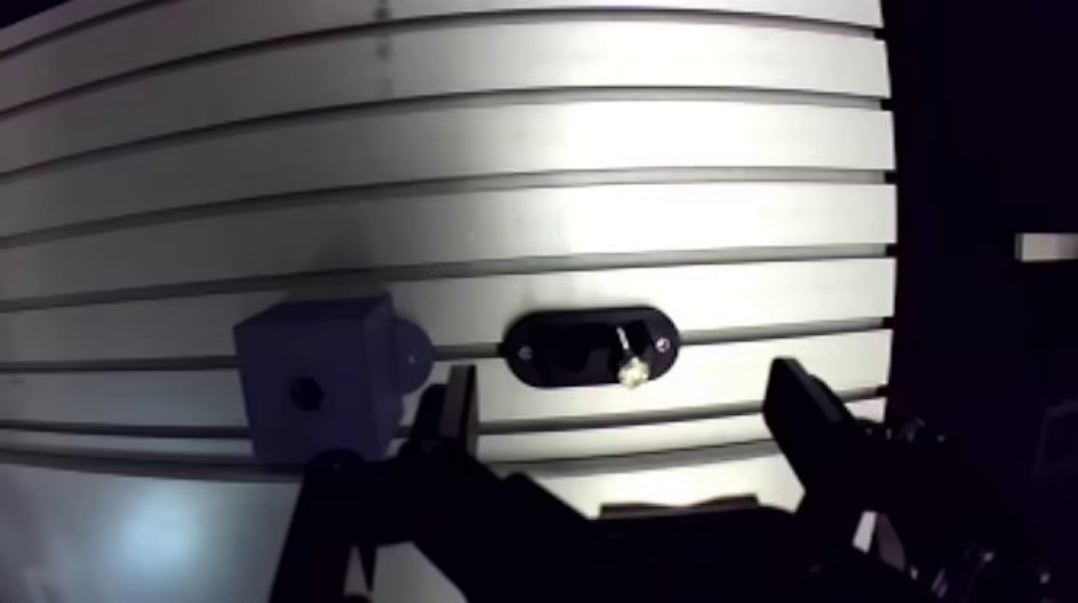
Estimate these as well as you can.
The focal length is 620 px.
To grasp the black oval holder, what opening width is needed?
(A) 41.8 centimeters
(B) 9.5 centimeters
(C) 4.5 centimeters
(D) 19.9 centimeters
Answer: (C) 4.5 centimeters
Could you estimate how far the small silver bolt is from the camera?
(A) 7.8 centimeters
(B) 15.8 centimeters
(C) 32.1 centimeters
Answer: (C) 32.1 centimeters
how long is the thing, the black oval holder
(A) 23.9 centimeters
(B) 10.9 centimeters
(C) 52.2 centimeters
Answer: (B) 10.9 centimeters
